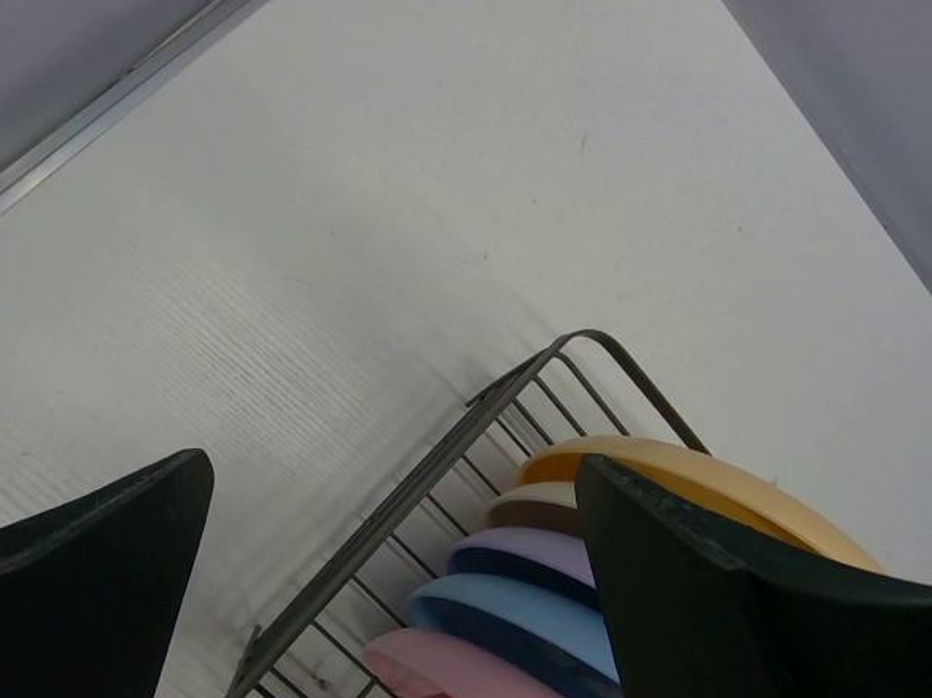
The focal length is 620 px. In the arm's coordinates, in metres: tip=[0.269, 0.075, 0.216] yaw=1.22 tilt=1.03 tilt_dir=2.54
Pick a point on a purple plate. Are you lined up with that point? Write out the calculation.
Purple plate: pixel (527, 557)
Spot straight below the gripper: (267, 457)
Offset right in the picture ≈ 0.080 m
Offset up in the picture ≈ -0.038 m
Picture right, in the arm's axes = (cos(yaw), sin(yaw)) = (cos(1.22), sin(1.22)) = (0.344, 0.939)
Picture up, in the arm's axes = (-sin(yaw), cos(yaw)) = (-0.939, 0.344)
Move = offset right × picture right + offset up × picture up = 0.080 × (0.344, 0.939) + (-0.038) × (-0.939, 0.344) = (0.063, 0.062) m
New position = tip + move = (0.269, 0.075) + (0.063, 0.062) = (0.332, 0.137) m
Distance to move = √(0.063² + 0.062²) = 0.088 m
Lined up (within 0.02 m)? 0.088 ≥ 0.02, so no
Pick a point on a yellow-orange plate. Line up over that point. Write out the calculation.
Yellow-orange plate: pixel (678, 468)
Spot straight below the gripper: (267, 457)
Offset right in the picture ≈ 0.131 m
Offset up in the picture ≈ -0.003 m
Picture right, in the arm's axes = (cos(yaw), sin(yaw)) = (cos(1.22), sin(1.22)) = (0.344, 0.939)
Picture up, in the arm's axes = (-sin(yaw), cos(yaw)) = (-0.939, 0.344)
Move = offset right × picture right + offset up × picture up = 0.131 × (0.344, 0.939) + (-0.003) × (-0.939, 0.344) = (0.048, 0.122) m
New position = tip + move = (0.269, 0.075) + (0.048, 0.122) = (0.317, 0.197) m
Distance to move = √(0.048² + 0.122²) = 0.131 m
Lined up before the move (within 0.02 m)? 0.131 ≥ 0.02, so no
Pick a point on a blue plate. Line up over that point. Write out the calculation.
Blue plate: pixel (511, 611)
Spot straight below the gripper: (267, 457)
Offset right in the picture ≈ 0.068 m
Offset up in the picture ≈ -0.056 m
Picture right, in the arm's axes = (cos(yaw), sin(yaw)) = (cos(1.22), sin(1.22)) = (0.344, 0.939)
Picture up, in the arm's axes = (-sin(yaw), cos(yaw)) = (-0.939, 0.344)
Move = offset right × picture right + offset up × picture up = 0.068 × (0.344, 0.939) + (-0.056) × (-0.939, 0.344) = (0.076, 0.045) m
New position = tip + move = (0.269, 0.075) + (0.076, 0.045) = (0.345, 0.120) m
Distance to move = √(0.076² + 0.045²) = 0.088 m
Lined up before the move (within 0.02 m)? 0.088 ≥ 0.02, so no
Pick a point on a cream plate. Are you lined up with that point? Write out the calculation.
Cream plate: pixel (543, 506)
Spot straight below the gripper: (267, 457)
Offset right in the picture ≈ 0.097 m
Offset up in the picture ≈ -0.020 m
Picture right, in the arm's axes = (cos(yaw), sin(yaw)) = (cos(1.22), sin(1.22)) = (0.344, 0.939)
Picture up, in the arm's axes = (-sin(yaw), cos(yaw)) = (-0.939, 0.344)
Move = offset right × picture right + offset up × picture up = 0.097 × (0.344, 0.939) + (-0.020) × (-0.939, 0.344) = (0.052, 0.084) m
New position = tip + move = (0.269, 0.075) + (0.052, 0.084) = (0.321, 0.159) m
Distance to move = √(0.052² + 0.084²) = 0.099 m
Lined up (within 0.02 m)? 0.099 ≥ 0.02, so no
